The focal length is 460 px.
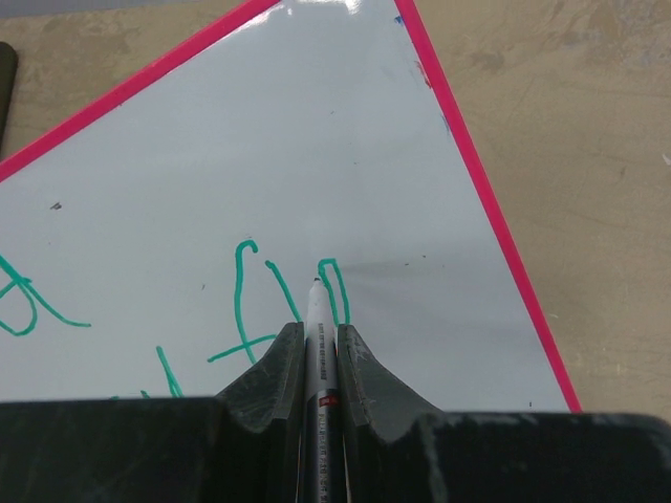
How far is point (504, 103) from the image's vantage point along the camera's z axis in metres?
0.320

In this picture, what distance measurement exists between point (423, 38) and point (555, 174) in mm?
184

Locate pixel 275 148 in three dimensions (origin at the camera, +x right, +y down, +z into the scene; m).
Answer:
(-0.023, -0.040, 0.177)

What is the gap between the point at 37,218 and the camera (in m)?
0.184

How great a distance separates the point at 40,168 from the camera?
0.577 ft

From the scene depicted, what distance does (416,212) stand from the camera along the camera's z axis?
0.190 meters

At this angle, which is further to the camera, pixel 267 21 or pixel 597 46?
pixel 597 46

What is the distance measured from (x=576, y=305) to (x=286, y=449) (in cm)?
26.5

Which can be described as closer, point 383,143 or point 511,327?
point 383,143

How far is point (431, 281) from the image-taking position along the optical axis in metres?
0.204

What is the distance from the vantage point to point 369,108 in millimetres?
172

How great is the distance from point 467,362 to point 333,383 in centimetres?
13.1

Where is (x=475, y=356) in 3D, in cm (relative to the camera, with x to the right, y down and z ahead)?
(6.8, 5.1, 22.2)

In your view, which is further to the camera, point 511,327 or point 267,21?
point 511,327

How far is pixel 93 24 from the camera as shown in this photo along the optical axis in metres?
0.439

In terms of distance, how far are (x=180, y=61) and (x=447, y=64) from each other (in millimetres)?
231

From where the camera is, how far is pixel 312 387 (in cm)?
10.9

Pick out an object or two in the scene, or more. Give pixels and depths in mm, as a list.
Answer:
- white marker (318, 336): 130 mm
